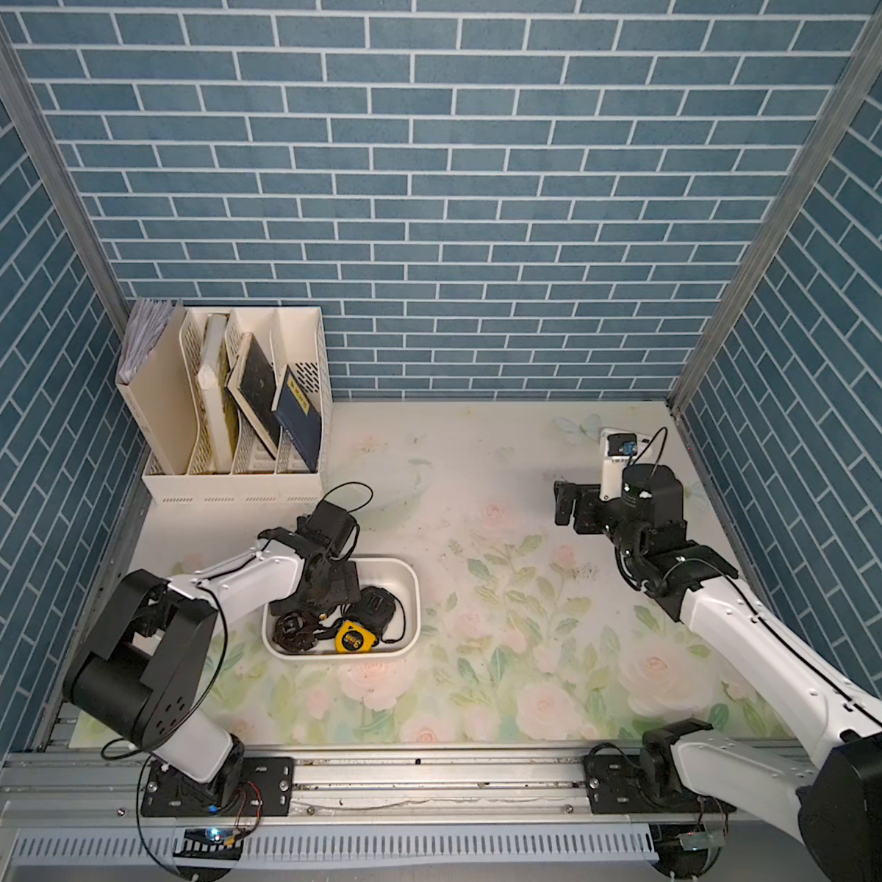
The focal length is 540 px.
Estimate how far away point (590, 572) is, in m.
0.973
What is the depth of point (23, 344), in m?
0.804
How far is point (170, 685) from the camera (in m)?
0.446
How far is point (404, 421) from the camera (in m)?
1.208
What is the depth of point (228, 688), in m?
0.840
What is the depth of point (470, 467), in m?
1.120
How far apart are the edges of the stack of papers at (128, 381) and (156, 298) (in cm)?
20.2
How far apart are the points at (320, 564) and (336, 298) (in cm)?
57.8
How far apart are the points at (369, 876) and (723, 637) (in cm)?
53.3
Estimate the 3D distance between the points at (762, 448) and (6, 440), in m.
1.250
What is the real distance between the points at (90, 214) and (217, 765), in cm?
88.5
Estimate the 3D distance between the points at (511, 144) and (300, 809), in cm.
102.1
